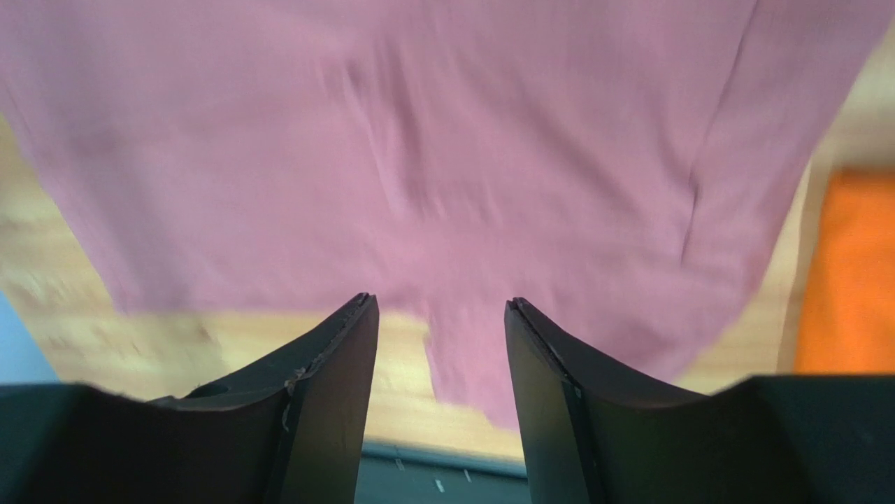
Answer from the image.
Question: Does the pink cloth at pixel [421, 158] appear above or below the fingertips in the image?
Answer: above

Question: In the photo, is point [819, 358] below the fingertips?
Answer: yes

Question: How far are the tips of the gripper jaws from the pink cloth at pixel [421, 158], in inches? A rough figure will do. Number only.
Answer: 6

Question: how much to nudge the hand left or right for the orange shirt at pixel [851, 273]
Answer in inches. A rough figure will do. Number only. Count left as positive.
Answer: -7

